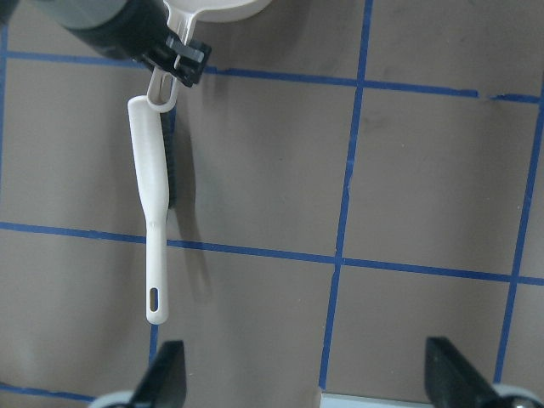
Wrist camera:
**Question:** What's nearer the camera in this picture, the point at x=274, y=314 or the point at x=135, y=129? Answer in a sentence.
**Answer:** Comparing how far the point at x=274, y=314 and the point at x=135, y=129 are from the camera, the nearer is the point at x=135, y=129.

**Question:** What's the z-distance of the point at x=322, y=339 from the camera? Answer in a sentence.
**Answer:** By my estimate, the point at x=322, y=339 is 0.549 metres from the camera.

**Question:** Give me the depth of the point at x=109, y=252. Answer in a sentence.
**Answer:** The z-distance from the camera to the point at x=109, y=252 is 0.553 metres.

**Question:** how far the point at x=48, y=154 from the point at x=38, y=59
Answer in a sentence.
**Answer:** The Euclidean distance from the point at x=48, y=154 to the point at x=38, y=59 measures 0.127 metres.

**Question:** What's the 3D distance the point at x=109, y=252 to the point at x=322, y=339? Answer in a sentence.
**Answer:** The 3D distance between the point at x=109, y=252 and the point at x=322, y=339 comes to 0.321 metres.

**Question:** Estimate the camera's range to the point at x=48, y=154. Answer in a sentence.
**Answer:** By my estimate, the point at x=48, y=154 is 0.544 metres from the camera.

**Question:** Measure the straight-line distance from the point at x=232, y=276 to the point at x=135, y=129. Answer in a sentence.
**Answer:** Between the point at x=232, y=276 and the point at x=135, y=129, the distance is 0.231 metres.

